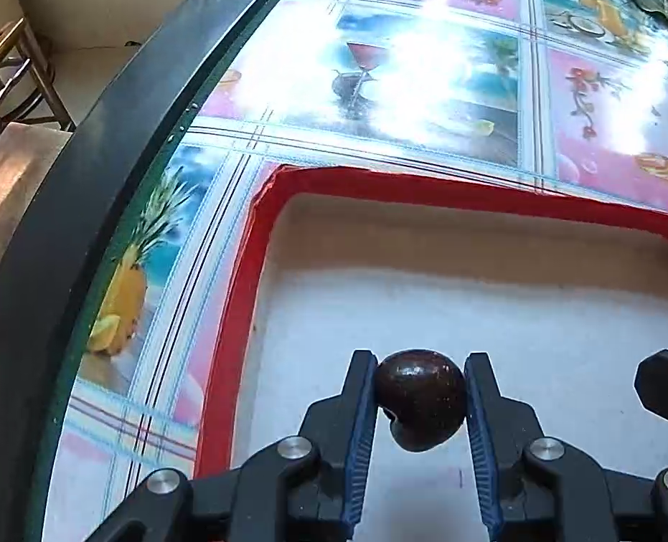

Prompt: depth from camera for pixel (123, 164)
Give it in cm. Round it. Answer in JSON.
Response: {"result_cm": 20}

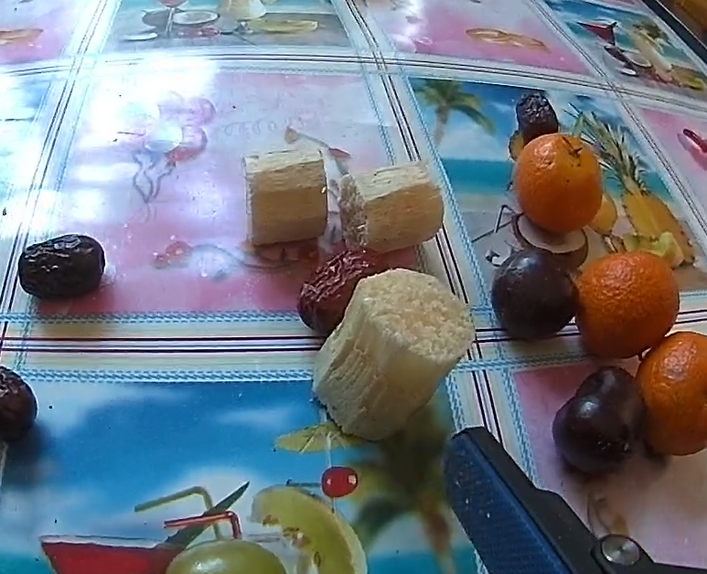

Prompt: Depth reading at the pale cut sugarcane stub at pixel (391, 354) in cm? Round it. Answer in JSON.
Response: {"result_cm": 13}

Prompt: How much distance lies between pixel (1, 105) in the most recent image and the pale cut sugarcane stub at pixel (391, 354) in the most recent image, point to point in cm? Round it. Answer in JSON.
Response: {"result_cm": 20}

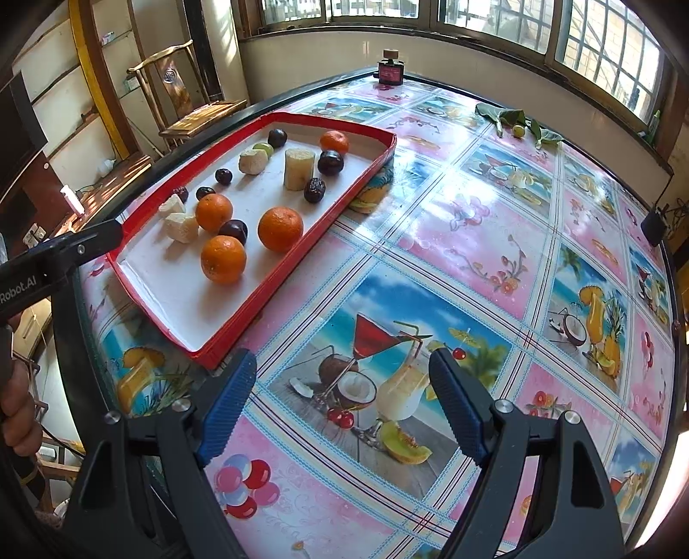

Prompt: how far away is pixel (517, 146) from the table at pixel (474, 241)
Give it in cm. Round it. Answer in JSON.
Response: {"result_cm": 27}

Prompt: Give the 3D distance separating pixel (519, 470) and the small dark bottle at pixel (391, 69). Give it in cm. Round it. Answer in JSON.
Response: {"result_cm": 64}

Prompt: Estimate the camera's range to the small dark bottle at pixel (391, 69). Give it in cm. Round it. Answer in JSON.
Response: {"result_cm": 43}

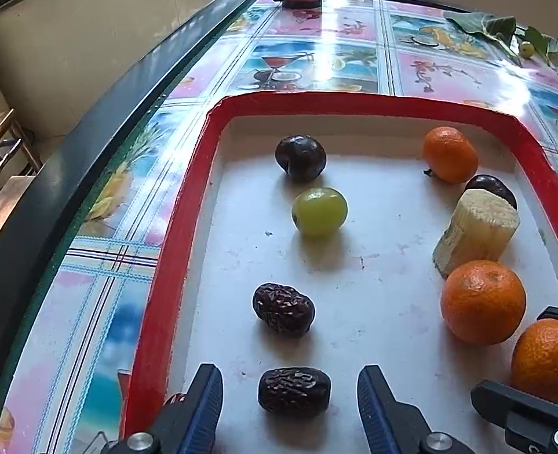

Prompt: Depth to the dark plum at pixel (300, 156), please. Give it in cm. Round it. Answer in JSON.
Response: {"result_cm": 18}

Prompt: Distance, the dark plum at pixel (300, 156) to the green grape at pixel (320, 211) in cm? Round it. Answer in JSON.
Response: {"result_cm": 4}

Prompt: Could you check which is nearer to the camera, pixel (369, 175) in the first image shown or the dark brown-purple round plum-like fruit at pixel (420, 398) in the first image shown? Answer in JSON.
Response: {"result": "dark brown-purple round plum-like fruit at pixel (420, 398) in the first image shown"}

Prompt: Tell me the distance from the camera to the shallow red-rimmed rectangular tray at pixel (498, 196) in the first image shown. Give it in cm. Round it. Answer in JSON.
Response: {"result_cm": 16}

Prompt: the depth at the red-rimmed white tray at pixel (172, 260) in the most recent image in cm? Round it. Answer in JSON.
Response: {"result_cm": 14}

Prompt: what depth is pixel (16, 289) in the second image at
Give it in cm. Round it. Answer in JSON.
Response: {"result_cm": 15}

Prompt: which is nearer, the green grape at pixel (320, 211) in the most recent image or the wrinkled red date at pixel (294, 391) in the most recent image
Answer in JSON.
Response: {"result": "wrinkled red date"}

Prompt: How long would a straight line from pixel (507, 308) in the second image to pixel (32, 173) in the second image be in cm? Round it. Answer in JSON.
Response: {"result_cm": 17}

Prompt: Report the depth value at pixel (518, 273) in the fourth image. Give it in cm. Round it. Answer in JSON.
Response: {"result_cm": 15}

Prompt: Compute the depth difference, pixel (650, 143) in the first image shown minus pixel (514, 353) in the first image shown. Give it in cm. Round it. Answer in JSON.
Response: {"result_cm": 5}

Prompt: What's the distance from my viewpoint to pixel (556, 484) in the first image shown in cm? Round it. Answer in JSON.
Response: {"result_cm": 6}

